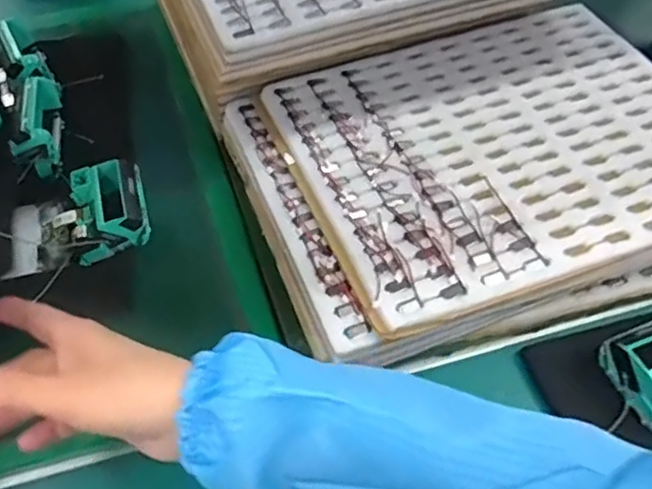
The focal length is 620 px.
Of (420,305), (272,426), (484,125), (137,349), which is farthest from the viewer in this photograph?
(484,125)

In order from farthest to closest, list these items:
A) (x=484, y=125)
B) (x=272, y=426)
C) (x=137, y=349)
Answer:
(x=484, y=125) > (x=137, y=349) > (x=272, y=426)

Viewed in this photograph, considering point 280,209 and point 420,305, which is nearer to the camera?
point 420,305

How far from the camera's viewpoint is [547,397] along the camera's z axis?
0.484m

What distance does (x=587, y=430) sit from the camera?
320mm

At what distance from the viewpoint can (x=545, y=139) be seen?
50.6 cm

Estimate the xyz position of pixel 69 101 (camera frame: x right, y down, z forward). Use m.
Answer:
(-0.242, -0.135, 0.553)

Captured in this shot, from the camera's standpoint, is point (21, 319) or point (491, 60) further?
point (491, 60)

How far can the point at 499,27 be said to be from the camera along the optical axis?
0.578 m

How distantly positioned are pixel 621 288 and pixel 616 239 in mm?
71

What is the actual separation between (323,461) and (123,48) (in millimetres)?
476

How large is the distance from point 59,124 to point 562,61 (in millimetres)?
442

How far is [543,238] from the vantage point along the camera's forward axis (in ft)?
1.484

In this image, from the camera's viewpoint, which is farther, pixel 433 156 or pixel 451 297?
pixel 433 156

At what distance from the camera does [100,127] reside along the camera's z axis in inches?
21.70

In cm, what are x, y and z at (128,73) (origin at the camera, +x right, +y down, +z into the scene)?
(-19.8, -17.2, 59.3)

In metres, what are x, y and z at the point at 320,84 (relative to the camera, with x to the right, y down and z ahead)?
(-0.006, -0.136, 0.527)

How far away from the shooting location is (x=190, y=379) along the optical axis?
1.031 ft

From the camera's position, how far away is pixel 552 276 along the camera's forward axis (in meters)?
0.440

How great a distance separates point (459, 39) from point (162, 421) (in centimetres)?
41.6

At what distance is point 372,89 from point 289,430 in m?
0.320

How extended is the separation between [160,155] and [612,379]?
393mm

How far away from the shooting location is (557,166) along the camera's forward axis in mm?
493
